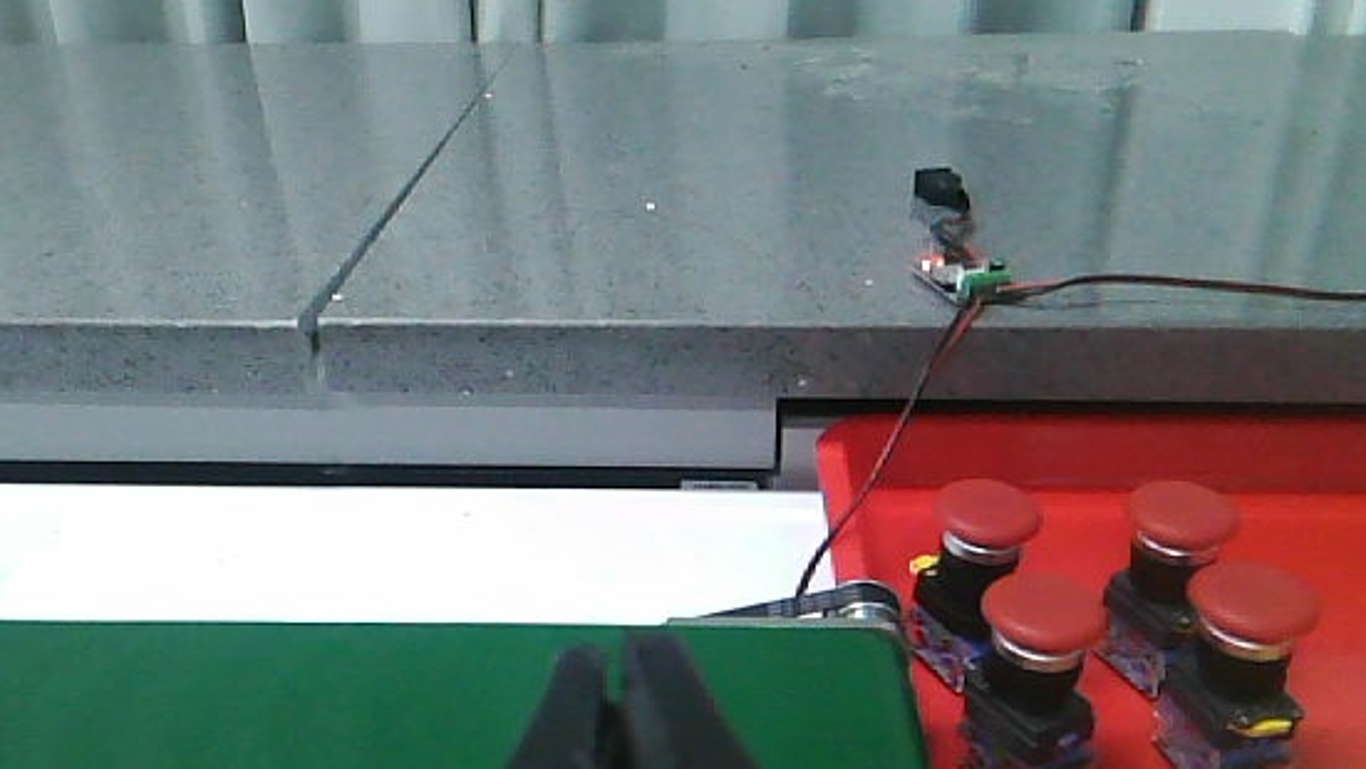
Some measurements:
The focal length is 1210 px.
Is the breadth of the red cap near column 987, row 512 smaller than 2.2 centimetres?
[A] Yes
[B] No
B
